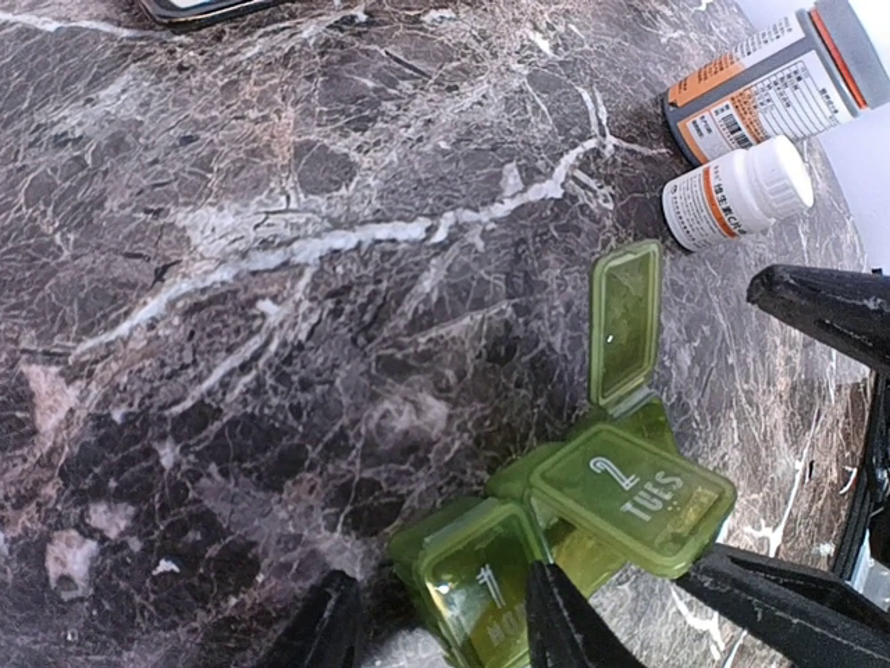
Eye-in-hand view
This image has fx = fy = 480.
[request] For a straight-on approach to the white bottle near (733, 198), what lateral and vertical repositioning does the gripper need first? I need it in centimetres. Round it. Leave out the unit. Count right and up as positive.
[reply] [11, 7]
